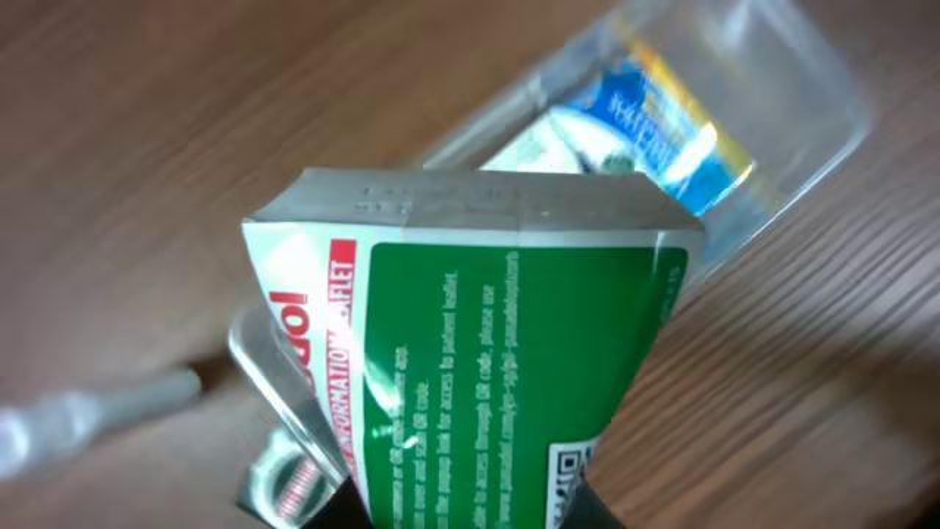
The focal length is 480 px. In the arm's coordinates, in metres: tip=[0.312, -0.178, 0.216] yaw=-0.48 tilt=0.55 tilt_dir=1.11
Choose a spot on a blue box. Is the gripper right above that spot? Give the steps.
Blue box: at (645, 109)
Spot straight below the gripper: (473, 346)
Offset right in the image: about 0.108 m
Offset up in the image: about 0.151 m
Image right, in the arm's axes = (cos(yaw), sin(yaw)) = (cos(-0.48), sin(-0.48)) = (0.887, -0.462)
Image up, in the arm's axes = (-sin(yaw), cos(yaw)) = (0.462, 0.887)
Move = offset right * image right + offset up * image up = 0.108 * (0.887, -0.462) + 0.151 * (0.462, 0.887) = (0.166, 0.084) m
Target = tip + move = (0.312, -0.178) + (0.166, 0.084) = (0.478, -0.094) m
Length of the move = sqrt(0.166^2 + 0.084^2) = 0.186 m
Lined up (within 0.02 m)? 0.186 >= 0.02, so no
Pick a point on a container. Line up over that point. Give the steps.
Container: at (795, 88)
Spot straight below the gripper: (473, 346)
Offset right in the image: about 0.230 m
Offset up in the image: about 0.184 m
Image right, in the arm's axes = (cos(yaw), sin(yaw)) = (cos(-0.48), sin(-0.48)) = (0.887, -0.462)
Image up, in the arm's axes = (-sin(yaw), cos(yaw)) = (0.462, 0.887)
Move = offset right * image right + offset up * image up = 0.230 * (0.887, -0.462) + 0.184 * (0.462, 0.887) = (0.289, 0.057) m
Target = tip + move = (0.312, -0.178) + (0.289, 0.057) = (0.601, -0.121) m
Length of the move = sqrt(0.289^2 + 0.057^2) = 0.295 m
Lined up before the move (within 0.02 m)? 0.295 >= 0.02, so no
